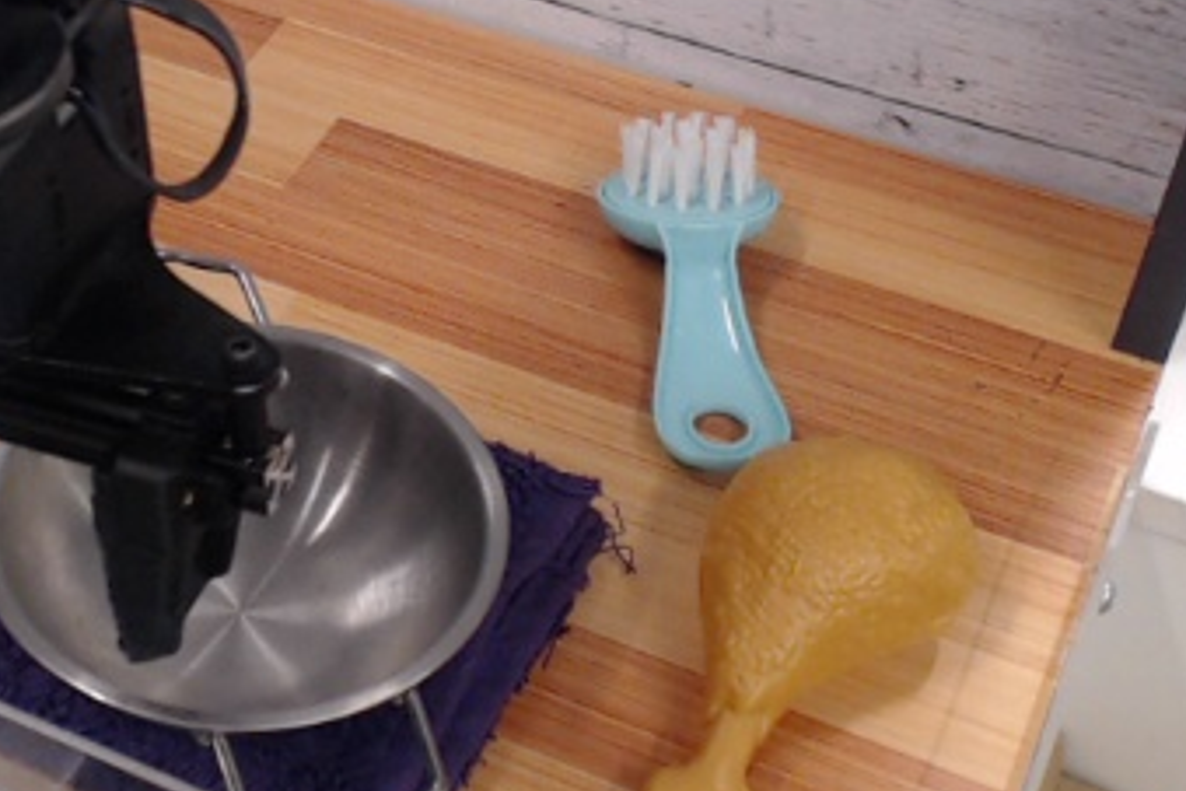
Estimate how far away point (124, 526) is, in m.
0.337
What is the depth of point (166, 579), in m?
0.342
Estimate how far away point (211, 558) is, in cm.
37.1
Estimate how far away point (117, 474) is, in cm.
32.9
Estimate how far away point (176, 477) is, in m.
0.328
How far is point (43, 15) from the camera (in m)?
0.313
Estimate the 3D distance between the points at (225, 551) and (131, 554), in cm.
3.2
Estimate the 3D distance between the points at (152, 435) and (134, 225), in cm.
3.8
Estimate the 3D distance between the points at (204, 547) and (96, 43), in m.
0.093
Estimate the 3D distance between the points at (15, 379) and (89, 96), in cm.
5.1
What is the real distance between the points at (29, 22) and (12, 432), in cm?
7.4
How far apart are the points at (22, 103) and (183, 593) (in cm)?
9.0
